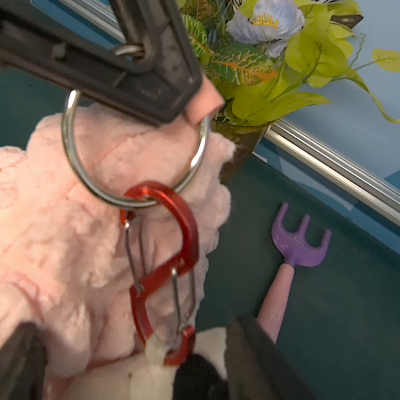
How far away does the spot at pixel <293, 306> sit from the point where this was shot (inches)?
I'd say 19.4 in.

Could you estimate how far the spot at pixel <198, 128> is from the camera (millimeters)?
It's about 100 mm away.

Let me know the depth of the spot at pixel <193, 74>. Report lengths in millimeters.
86 mm, roughly.

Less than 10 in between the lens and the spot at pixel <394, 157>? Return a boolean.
False

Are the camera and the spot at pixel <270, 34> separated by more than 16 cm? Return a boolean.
True

